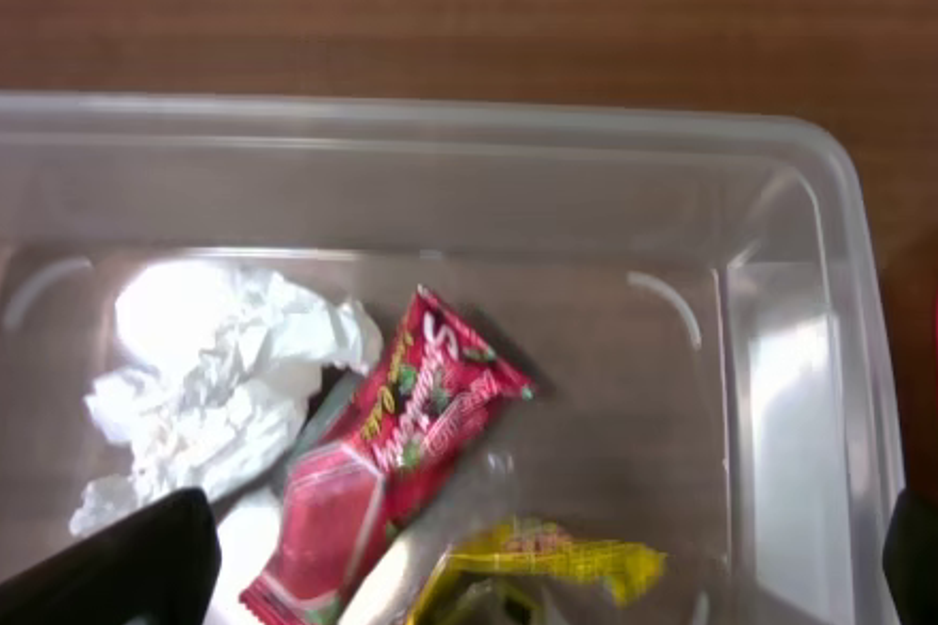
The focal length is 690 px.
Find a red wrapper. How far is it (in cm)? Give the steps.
Location: (365, 481)
Opposite edges: (249, 608), (479, 336)
Size in the image = √((479 − 249)² + (608 − 336)²) = 356 px
Physical size ≈ 11.6 cm
Depth = focal length × physical size / size in the image = 690 × 11.6 / 356 = 22.5 cm
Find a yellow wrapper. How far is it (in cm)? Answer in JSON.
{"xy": [525, 547], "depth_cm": 20.1}
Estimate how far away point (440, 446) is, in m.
0.235
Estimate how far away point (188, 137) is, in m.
0.191
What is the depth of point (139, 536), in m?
0.078
